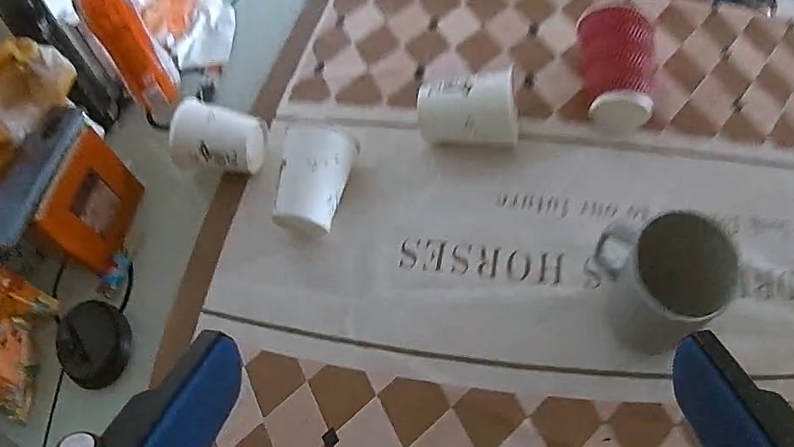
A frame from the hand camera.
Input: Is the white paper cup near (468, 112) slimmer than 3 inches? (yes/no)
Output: Yes
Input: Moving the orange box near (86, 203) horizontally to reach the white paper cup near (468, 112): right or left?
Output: Right
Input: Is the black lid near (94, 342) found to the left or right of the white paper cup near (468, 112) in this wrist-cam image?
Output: Left
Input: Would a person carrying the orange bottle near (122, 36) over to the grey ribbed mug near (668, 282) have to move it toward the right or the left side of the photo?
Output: Right
